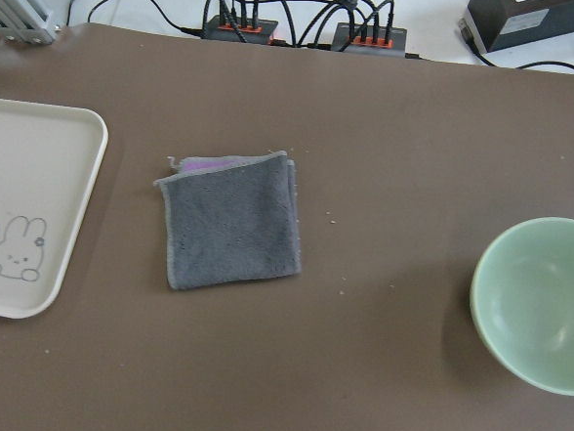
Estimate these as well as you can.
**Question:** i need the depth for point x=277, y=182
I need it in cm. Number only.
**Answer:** 43.3

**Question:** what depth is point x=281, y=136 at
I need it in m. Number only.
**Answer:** 0.464

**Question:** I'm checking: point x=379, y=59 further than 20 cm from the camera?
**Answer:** yes

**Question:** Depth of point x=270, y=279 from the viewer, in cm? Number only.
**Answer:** 42.1

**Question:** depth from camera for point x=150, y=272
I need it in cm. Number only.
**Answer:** 43.2

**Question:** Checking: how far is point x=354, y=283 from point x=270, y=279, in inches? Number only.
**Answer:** 3.1

